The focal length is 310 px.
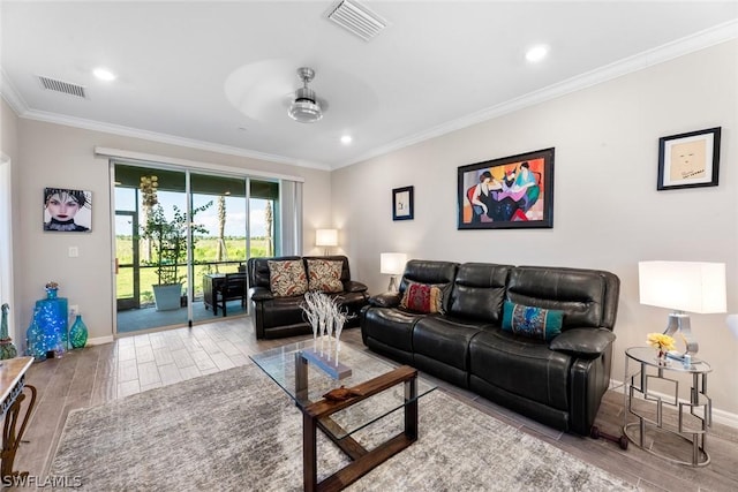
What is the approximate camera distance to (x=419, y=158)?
4.22 meters

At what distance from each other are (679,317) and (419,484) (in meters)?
1.91

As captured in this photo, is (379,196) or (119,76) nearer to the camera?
(119,76)

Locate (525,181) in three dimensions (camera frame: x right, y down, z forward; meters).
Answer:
(1.57, -0.65, 3.12)

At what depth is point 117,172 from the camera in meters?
4.02

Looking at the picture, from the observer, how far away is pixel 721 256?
212 cm

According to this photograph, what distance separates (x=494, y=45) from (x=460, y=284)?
211cm

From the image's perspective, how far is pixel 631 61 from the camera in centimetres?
243

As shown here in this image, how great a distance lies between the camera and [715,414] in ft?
7.11

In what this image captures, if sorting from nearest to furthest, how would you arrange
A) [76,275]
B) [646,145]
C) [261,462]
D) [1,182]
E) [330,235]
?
1. [261,462]
2. [646,145]
3. [1,182]
4. [76,275]
5. [330,235]

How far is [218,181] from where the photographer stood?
4.82 m

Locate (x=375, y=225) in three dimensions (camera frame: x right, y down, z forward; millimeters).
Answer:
(101, -332, 4957)

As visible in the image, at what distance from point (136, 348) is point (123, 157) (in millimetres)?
2342

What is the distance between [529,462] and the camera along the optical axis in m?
1.74

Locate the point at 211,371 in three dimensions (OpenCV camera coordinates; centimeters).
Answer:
(-150, 120, 295)

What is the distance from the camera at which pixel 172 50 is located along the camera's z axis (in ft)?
7.51

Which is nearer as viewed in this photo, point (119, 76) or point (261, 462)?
point (261, 462)

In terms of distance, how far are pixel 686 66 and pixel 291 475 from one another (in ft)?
12.3

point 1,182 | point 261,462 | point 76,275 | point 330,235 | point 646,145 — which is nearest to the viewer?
point 261,462

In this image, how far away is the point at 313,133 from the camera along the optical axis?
4.13m

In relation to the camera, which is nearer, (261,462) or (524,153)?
(261,462)

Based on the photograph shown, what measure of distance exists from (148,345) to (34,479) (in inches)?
88.5

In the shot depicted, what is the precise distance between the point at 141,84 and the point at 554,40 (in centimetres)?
341
